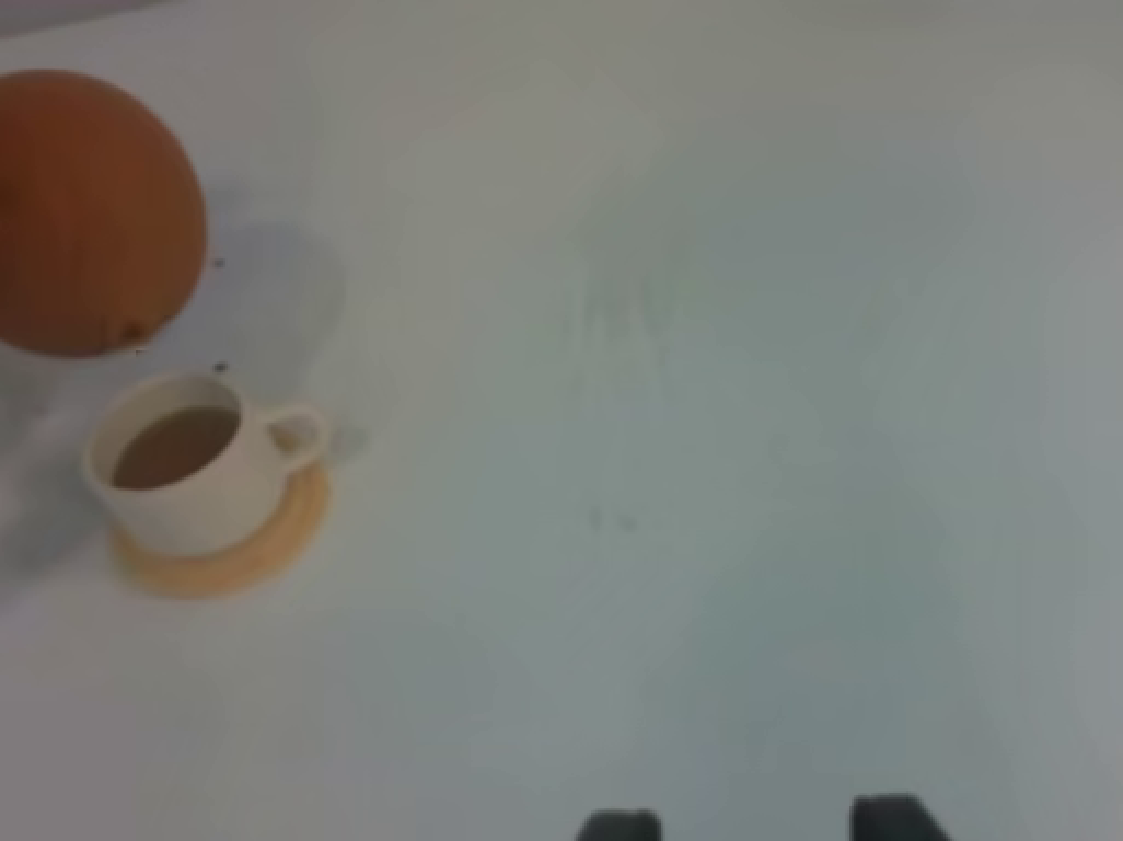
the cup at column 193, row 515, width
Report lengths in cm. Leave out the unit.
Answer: 6.4
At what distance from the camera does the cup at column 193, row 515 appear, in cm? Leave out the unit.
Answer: 45.0
